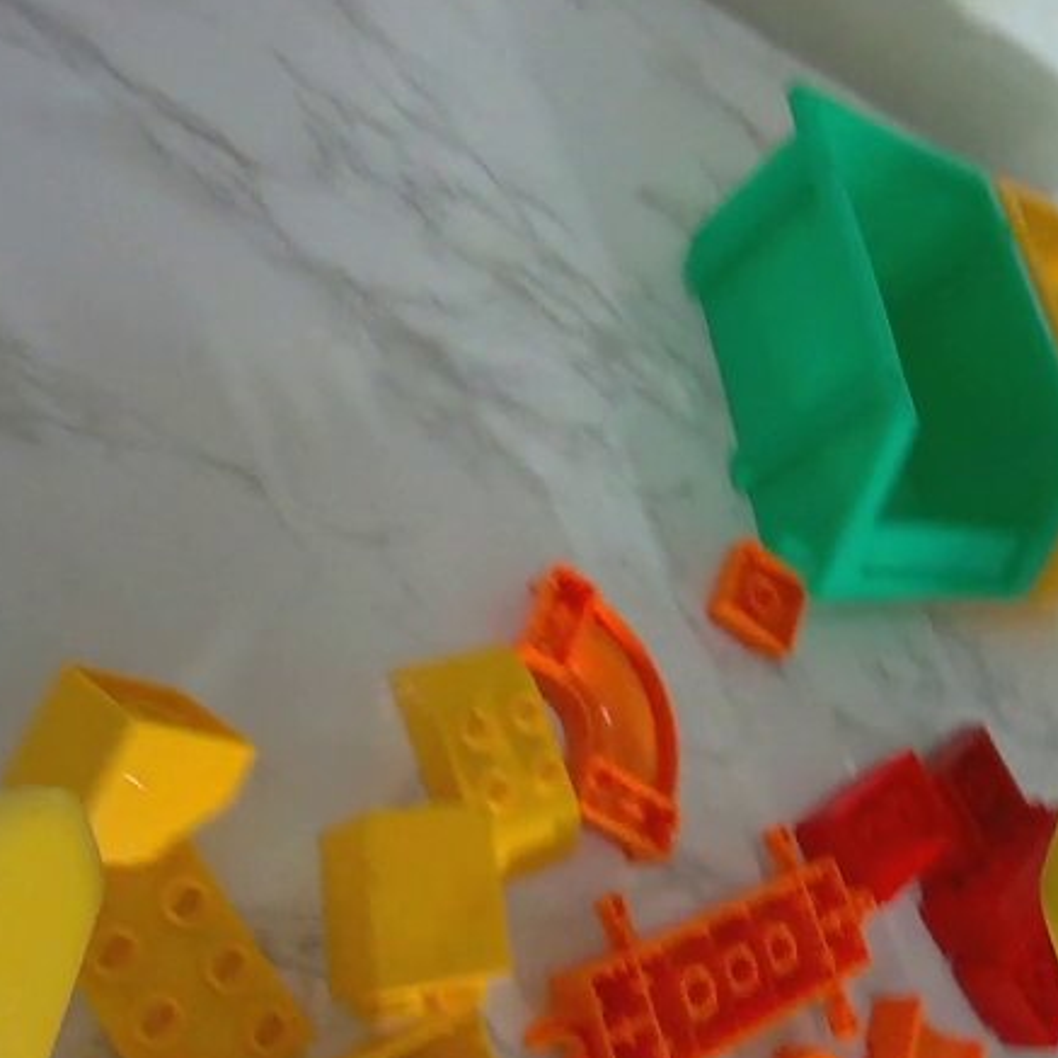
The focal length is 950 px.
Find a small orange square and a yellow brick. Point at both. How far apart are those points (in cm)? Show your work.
Small orange square: at (761, 594), depth ≈ 33.1 cm
Yellow brick: at (153, 763), depth ≈ 18.3 cm
Gap across the image ≈ 15.1 cm
Depth gap = 33.1 − 18.3 = 14.8 cm
Total distance = √(gap across the image² + depth gap²) = √(15.1² + 14.8²) = 21.1 cm
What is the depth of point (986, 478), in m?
0.391
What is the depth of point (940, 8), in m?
0.532
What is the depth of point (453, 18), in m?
0.381
